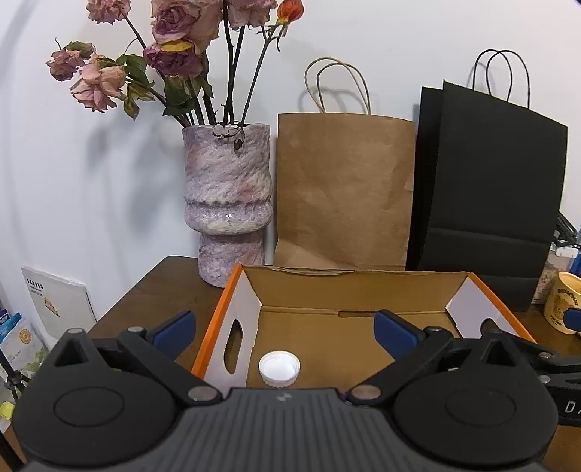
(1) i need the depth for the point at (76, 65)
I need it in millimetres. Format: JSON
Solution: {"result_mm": 277}
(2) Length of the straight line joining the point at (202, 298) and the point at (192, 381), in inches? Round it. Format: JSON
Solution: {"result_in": 14}
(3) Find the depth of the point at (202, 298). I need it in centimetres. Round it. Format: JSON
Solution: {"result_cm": 39}
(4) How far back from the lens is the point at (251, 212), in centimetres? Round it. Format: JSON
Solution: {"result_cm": 37}
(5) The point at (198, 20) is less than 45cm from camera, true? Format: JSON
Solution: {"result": true}
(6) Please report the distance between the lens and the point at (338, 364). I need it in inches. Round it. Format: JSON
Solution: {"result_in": 11}
